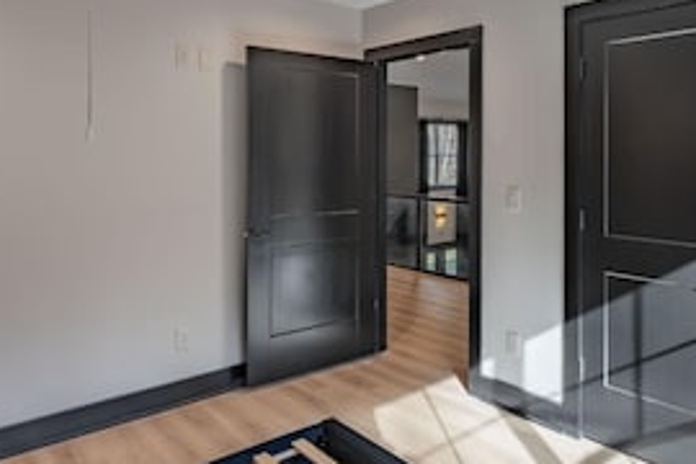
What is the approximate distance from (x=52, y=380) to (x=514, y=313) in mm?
2298

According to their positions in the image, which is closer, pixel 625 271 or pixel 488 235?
pixel 625 271

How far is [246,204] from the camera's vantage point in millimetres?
3683

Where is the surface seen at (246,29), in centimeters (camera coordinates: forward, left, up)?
(361, 57, 123)

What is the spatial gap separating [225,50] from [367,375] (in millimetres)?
2152

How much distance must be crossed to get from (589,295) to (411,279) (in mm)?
4090

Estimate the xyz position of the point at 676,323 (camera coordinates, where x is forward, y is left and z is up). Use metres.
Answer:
(2.45, -1.43, -0.39)

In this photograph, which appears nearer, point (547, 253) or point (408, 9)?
point (547, 253)

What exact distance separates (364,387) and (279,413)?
545mm

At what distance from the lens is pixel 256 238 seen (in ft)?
12.0

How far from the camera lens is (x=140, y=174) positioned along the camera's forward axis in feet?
11.1

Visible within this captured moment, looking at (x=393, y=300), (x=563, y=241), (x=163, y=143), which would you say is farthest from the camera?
(x=393, y=300)

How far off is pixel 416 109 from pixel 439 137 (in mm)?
504

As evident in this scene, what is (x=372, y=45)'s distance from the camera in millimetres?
3979

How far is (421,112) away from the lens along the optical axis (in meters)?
8.05

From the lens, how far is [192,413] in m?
3.47

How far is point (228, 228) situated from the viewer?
3.71 m

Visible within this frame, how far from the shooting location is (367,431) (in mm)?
3105

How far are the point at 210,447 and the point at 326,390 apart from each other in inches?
31.9

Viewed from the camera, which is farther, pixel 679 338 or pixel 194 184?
pixel 194 184

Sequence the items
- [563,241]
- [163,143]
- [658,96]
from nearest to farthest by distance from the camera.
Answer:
[658,96], [563,241], [163,143]

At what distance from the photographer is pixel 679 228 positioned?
94.5 inches

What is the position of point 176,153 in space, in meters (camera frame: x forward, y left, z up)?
(3.48, 0.90, 0.46)
